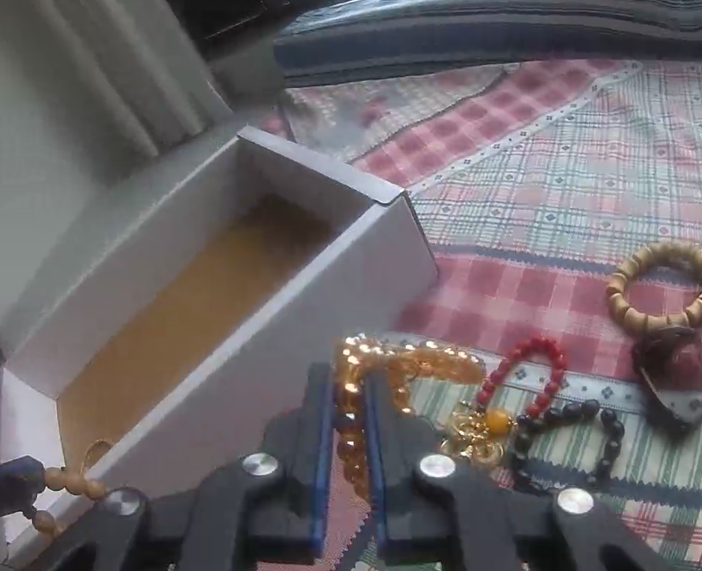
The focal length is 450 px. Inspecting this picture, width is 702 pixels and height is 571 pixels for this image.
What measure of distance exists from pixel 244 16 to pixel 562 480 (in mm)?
1086

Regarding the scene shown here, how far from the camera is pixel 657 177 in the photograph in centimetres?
34.3

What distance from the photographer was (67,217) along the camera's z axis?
0.985 metres

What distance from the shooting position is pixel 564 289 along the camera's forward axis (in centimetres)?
33.0

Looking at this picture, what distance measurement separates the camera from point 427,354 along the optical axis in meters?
0.157

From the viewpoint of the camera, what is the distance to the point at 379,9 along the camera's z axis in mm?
609

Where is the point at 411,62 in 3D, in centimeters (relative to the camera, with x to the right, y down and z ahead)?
(9.7, -35.0, 64.0)

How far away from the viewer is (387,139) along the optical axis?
1.863 ft

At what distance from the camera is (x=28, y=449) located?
395 mm

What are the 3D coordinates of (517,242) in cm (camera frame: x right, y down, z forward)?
(14.7, -3.6, 37.7)

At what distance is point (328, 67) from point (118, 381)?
61.7cm

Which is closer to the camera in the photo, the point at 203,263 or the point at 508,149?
the point at 508,149

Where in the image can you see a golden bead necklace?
(404, 362)

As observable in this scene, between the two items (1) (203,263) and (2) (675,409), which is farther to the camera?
(1) (203,263)

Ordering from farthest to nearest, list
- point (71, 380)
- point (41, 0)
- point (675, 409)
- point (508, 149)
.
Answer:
1. point (41, 0)
2. point (71, 380)
3. point (508, 149)
4. point (675, 409)

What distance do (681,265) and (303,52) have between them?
705 mm

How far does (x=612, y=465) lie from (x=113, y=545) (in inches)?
11.02

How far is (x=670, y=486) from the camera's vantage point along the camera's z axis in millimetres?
203
